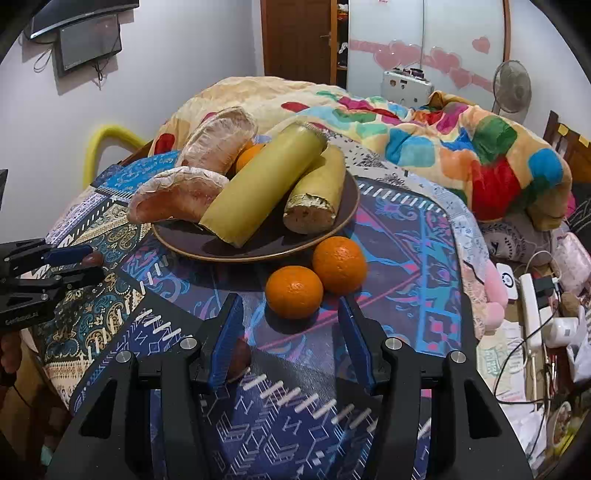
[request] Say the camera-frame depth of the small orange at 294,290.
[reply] 120mm.
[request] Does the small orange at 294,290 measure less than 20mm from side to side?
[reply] No.
